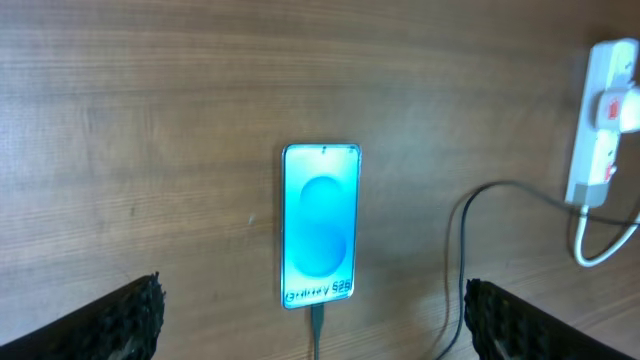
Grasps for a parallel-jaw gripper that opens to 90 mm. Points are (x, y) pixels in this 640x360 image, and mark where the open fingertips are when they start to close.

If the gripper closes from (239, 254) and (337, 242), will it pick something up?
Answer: No

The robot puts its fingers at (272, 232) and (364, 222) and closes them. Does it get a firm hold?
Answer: Yes

